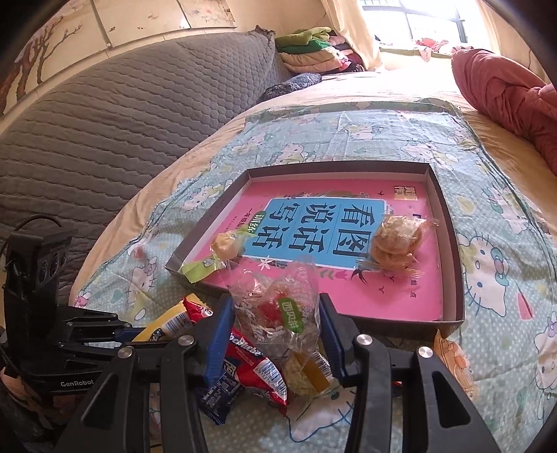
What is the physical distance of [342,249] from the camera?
0.216 m

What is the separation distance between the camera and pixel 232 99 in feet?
2.950

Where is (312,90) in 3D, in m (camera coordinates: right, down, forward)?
(0.188, -0.785, 0.877)

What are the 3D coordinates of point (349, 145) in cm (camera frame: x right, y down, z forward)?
(14.7, -19.7, 37.7)

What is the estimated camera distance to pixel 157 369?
6.2cm

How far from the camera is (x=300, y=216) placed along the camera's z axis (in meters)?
0.271

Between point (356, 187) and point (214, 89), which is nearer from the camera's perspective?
point (356, 187)

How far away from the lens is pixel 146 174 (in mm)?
600

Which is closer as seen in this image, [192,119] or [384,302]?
[384,302]

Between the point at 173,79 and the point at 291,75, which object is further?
the point at 291,75

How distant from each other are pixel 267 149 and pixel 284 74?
55.06 inches

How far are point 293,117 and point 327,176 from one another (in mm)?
404

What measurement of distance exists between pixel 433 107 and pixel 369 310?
647 millimetres

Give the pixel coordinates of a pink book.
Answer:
[400, 296]

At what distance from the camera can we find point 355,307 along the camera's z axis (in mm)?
168

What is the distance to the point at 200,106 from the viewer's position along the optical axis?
0.756 metres

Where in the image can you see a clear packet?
[278, 313]

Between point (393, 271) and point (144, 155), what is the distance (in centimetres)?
76.8

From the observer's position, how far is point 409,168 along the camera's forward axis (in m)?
0.245
